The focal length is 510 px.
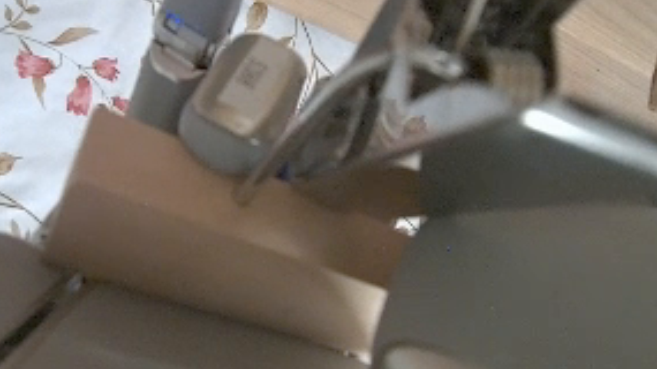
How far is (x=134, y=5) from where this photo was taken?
385 mm

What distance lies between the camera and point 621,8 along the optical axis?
11.35 inches

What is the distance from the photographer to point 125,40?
0.39 metres

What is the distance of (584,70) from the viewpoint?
0.39 metres

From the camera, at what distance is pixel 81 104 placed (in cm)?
37.7

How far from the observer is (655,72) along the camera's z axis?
0.691ft

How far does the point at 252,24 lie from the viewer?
42.3cm

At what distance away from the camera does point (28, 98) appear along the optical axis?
1.181ft
